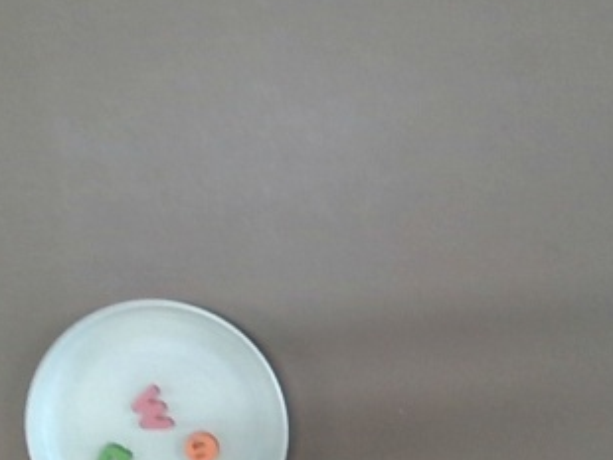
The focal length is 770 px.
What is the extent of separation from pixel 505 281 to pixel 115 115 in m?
0.319

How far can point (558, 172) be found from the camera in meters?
0.584

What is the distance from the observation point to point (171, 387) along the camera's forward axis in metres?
0.578

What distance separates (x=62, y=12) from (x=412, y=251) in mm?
317

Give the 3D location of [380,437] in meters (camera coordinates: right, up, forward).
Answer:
(0.057, -0.161, 0.583)

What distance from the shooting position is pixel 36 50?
0.579 m

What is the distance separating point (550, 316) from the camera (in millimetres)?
585

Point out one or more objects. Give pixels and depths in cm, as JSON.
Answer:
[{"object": "beige plate", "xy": [157, 425], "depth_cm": 57.8}]

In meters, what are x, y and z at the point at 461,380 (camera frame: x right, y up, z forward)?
(0.118, -0.116, 0.584)

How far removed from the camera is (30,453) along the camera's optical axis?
0.556 m

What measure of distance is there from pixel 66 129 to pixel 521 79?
340 mm

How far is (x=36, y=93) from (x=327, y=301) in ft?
0.886

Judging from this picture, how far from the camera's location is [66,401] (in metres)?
0.574

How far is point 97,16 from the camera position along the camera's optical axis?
579 millimetres

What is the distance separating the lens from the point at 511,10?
1.912 feet
